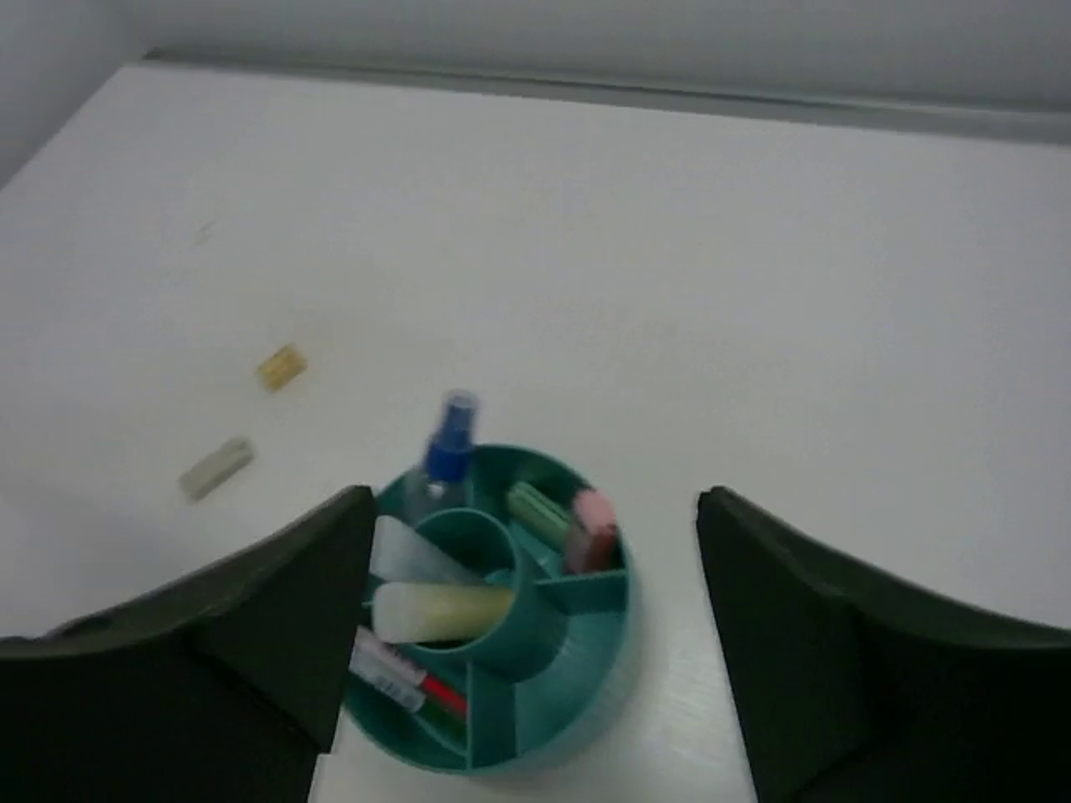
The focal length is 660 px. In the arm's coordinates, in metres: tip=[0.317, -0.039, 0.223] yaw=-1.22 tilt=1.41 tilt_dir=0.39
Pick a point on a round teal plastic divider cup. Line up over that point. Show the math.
Round teal plastic divider cup: at (548, 678)
Where the gripper would land: (650, 677)
Offset right in the picture ~ -0.049 m
Offset up in the picture ~ -0.003 m
Picture right, in the arm's axes = (cos(yaw), sin(yaw)) = (cos(-1.22), sin(-1.22)) = (0.344, -0.939)
Picture up, in the arm's axes = (-sin(yaw), cos(yaw)) = (0.939, 0.344)
Move = offset right * picture right + offset up * picture up = -0.049 * (0.344, -0.939) + (-0.003) * (0.939, 0.344) = (-0.020, 0.045) m
Goal = tip + move = (0.317, -0.039) + (-0.020, 0.045) = (0.297, 0.006) m
Distance to move = sqrt((-0.020)**2 + 0.045**2) = 0.049 m
Lined up already (within 0.02 m)? 0.049 >= 0.02, so no
